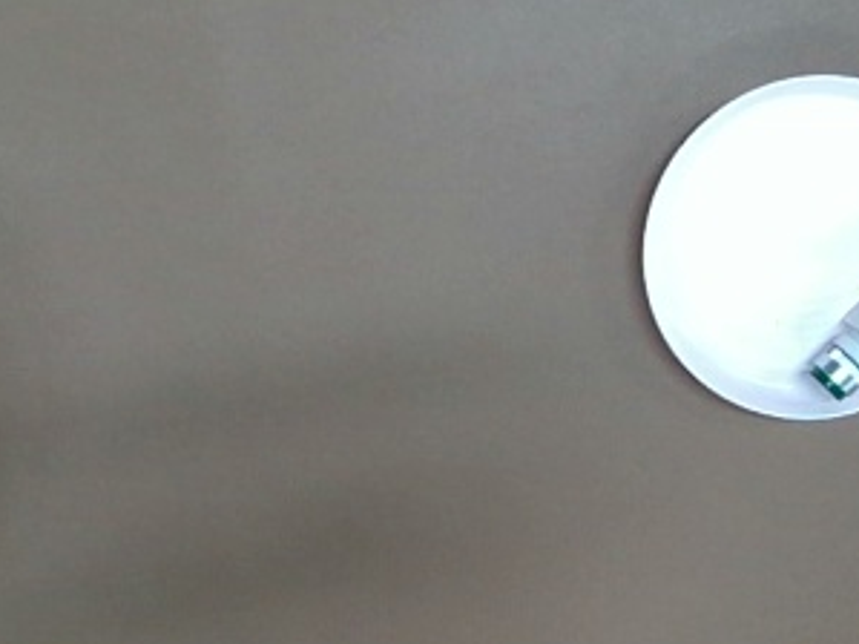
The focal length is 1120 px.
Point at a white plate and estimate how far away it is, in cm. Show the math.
Pixel: (823, 191)
Edges: (815, 76), (815, 418)
Size in pixels = 418 − 76 = 342 px
Real size ≈ 18.5 cm
Depth = focal length × real size ÷ size in pixels = 1120 × 18.5 ÷ 342 = 60.6 cm
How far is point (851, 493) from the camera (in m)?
0.638
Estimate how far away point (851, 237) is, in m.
0.608
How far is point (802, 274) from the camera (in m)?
0.612
